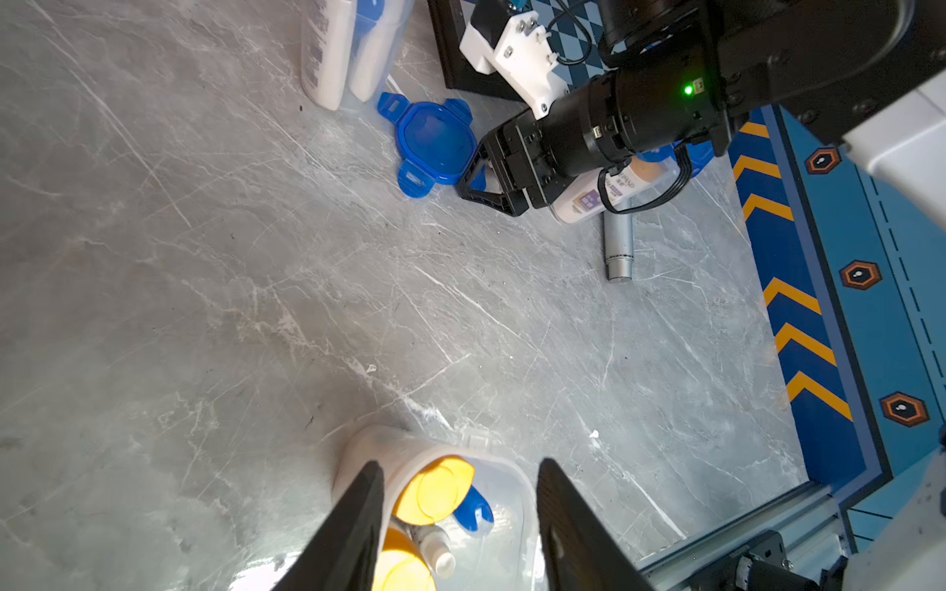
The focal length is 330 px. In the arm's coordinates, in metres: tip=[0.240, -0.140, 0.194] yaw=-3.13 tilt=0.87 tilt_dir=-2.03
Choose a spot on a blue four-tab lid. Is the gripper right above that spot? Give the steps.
Blue four-tab lid: pixel (435, 134)
Going straight down, the gripper lands at: (348, 424)
Gap right in the image ~ 0.057 m
Gap up in the image ~ 0.252 m
Image right, in the arm's axes = (cos(yaw), sin(yaw)) = (cos(-3.13), sin(-3.13)) = (-1.000, -0.012)
Image up, in the arm's axes = (-sin(yaw), cos(yaw)) = (0.012, -1.000)
Move = gap right * image right + gap up * image up = 0.057 * (-1.000, -0.012) + 0.252 * (0.012, -1.000) = (-0.054, -0.253) m
Target = tip + move = (0.240, -0.140) + (-0.054, -0.253) = (0.186, -0.393) m
Length of the move = sqrt((-0.054)**2 + (-0.253)**2) = 0.259 m
Lined up (within 0.02 m)? 0.259 >= 0.02, so no
